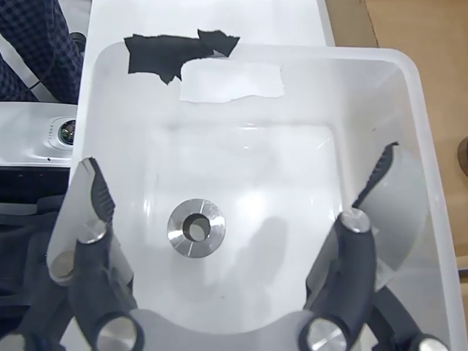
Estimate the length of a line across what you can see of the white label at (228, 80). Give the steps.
Actual span ≈ 7.0 cm
Opposite edges: (182, 80), (282, 80)
Apparent span = 282 − 182 = 100 px
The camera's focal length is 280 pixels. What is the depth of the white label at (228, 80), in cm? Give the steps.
Distance from the camera = focal length × actual span ÷ apparent span = 280 × 7.0 ÷ 100 = 19.6 cm
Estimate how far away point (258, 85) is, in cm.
20.0
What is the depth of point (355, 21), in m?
0.239
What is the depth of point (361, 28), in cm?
23.0
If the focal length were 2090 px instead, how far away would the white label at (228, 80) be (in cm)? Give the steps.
Distance from the camera = focal length × actual span ÷ apparent span = 2090 × 7.0 ÷ 100 = 146.3 cm
